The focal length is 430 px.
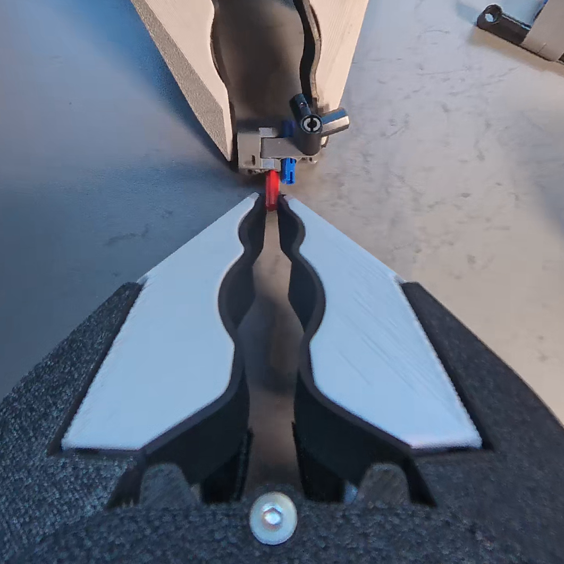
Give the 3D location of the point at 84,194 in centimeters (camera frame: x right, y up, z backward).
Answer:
(-7.2, 3.3, -15.1)

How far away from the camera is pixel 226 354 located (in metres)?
0.079

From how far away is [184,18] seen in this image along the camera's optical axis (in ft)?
0.381

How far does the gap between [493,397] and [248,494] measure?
0.094 metres

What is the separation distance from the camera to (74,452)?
0.214 ft

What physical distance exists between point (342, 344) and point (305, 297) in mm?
24

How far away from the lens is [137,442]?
0.217 feet

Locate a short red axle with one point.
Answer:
(271,189)

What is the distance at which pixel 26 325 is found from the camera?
0.144 metres

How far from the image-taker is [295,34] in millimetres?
165

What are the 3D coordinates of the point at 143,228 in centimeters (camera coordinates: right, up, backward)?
(-5.0, 2.0, -15.1)

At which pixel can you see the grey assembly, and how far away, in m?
(267,150), 0.148 m

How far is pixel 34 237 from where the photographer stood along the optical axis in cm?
14.8

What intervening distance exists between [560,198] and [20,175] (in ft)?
0.657

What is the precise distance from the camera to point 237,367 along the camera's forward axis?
0.253 ft
